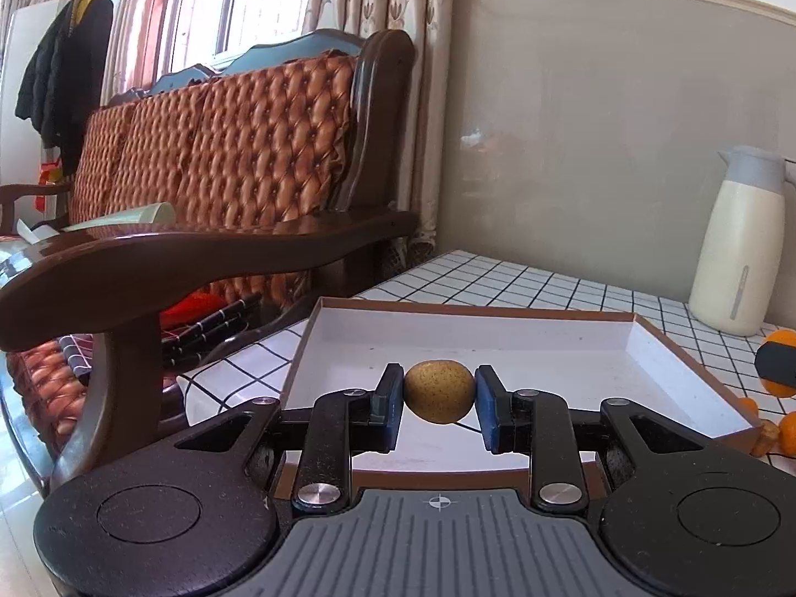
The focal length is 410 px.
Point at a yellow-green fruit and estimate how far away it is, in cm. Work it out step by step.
Position in the image: (439, 389)
Edge pixels: (439, 360), (439, 423)
Size in pixels = 423 − 360 = 63 px
True size ≈ 2.1 cm
Depth = focal length × true size ÷ size in pixels = 410 × 2.1 ÷ 63 = 13.7 cm
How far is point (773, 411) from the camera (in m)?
0.302
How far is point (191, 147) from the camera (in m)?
0.821
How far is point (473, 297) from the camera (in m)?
0.540
